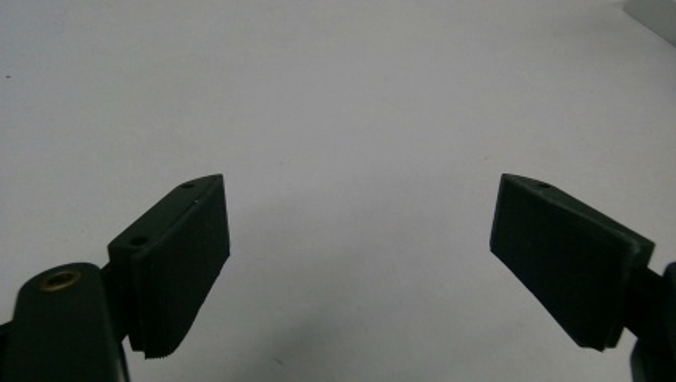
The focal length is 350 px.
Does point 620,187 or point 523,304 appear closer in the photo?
point 523,304

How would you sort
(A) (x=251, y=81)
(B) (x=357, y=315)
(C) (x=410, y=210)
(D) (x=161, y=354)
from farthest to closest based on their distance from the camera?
1. (A) (x=251, y=81)
2. (C) (x=410, y=210)
3. (B) (x=357, y=315)
4. (D) (x=161, y=354)

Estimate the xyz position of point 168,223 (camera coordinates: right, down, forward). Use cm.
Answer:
(-3.5, 0.7, 7.2)

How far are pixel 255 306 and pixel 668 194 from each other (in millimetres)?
222

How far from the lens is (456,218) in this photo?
0.535 ft

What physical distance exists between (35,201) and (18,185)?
14mm

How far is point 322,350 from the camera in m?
0.127

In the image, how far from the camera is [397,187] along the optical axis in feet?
0.557

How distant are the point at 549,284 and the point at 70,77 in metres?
0.246

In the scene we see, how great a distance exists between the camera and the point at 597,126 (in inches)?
8.30

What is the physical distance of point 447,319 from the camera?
137mm

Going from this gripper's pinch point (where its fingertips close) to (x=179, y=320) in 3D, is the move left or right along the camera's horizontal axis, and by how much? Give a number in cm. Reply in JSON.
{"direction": "left", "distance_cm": 4.4}

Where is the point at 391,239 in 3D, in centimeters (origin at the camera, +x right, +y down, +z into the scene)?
(2.5, 2.2, 15.4)

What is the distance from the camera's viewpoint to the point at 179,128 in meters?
0.180

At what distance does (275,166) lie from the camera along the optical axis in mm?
171

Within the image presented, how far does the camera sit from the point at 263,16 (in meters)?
0.242

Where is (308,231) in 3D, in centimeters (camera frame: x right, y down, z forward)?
(-1.2, 1.8, 15.3)

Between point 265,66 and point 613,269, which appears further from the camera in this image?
point 265,66

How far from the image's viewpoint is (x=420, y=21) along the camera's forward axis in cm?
25.5

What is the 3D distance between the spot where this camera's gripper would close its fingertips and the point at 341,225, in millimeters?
45

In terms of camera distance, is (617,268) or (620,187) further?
(620,187)

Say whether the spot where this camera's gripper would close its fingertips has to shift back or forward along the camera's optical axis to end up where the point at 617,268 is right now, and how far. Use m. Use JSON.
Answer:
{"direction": "back", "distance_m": 0.043}

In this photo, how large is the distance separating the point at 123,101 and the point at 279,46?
0.323ft

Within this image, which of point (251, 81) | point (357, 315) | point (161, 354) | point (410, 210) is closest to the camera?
point (161, 354)

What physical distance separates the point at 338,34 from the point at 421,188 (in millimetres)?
132

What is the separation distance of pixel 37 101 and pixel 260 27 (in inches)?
5.33

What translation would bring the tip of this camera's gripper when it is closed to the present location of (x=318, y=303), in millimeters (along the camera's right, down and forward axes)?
(-18, 38, 24)
